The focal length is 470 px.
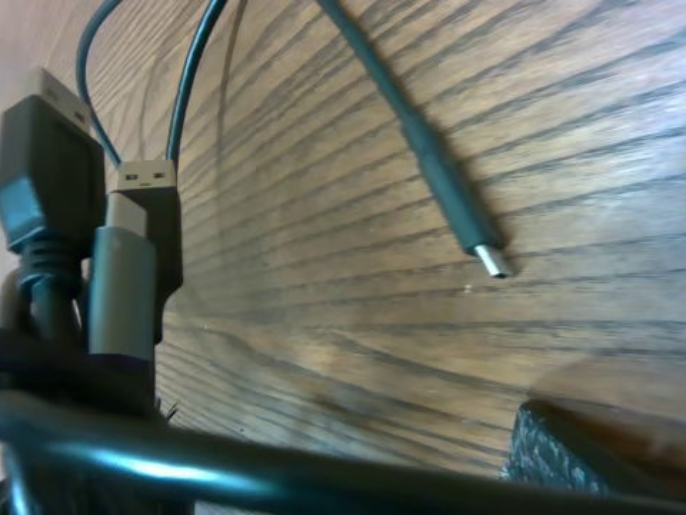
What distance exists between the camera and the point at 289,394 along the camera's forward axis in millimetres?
163

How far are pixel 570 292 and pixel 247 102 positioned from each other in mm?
127

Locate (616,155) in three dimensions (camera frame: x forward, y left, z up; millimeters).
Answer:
(81, -49, 18)

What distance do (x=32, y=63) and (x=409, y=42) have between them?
18.08 inches

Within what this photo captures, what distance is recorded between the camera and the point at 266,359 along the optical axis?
0.173 metres

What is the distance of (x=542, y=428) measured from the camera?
0.267 ft

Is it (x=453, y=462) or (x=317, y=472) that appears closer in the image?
(x=317, y=472)

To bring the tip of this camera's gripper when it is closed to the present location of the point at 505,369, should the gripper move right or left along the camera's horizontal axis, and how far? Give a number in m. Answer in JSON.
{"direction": "right", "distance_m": 0.036}

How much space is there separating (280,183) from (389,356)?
69 mm

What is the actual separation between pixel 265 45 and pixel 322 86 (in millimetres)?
35

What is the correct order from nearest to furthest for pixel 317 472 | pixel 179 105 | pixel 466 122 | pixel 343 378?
pixel 317 472 → pixel 466 122 → pixel 343 378 → pixel 179 105

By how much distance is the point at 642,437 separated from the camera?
0.082 meters

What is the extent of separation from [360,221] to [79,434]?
0.296 feet

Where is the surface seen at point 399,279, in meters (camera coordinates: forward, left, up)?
(0.121, -0.015, -0.006)

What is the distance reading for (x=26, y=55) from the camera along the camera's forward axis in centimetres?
44.7

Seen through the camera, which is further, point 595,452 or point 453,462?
point 453,462

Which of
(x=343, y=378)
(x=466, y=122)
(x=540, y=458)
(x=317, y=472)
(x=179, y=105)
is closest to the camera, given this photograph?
(x=317, y=472)

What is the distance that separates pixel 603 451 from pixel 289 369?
108 mm

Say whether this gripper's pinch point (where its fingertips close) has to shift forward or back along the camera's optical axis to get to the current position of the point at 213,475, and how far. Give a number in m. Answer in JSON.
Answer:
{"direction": "back", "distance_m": 0.042}

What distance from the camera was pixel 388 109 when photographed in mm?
119

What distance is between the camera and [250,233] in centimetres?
17.3

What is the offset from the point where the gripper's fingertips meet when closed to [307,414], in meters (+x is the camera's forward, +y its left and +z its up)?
(0.061, 0.012, -0.018)

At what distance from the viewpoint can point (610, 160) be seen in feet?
0.270

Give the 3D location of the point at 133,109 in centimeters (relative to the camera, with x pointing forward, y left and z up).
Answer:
(25.0, 11.4, 8.0)

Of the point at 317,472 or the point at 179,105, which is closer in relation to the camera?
the point at 317,472

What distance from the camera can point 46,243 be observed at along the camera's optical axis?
84 mm

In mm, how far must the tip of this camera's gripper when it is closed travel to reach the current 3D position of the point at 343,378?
46
